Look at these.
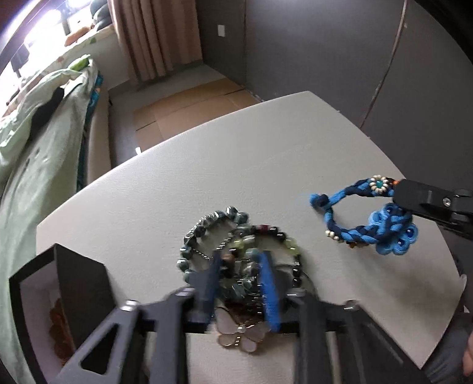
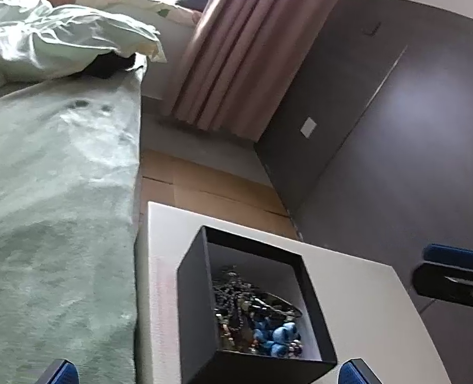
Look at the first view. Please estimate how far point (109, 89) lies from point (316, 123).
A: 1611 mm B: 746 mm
A
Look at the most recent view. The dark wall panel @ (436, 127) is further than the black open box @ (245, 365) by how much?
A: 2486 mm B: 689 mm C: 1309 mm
B
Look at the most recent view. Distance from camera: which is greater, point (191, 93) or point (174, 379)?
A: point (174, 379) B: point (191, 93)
B
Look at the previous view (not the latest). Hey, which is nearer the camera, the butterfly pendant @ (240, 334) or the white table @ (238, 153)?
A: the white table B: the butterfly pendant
B
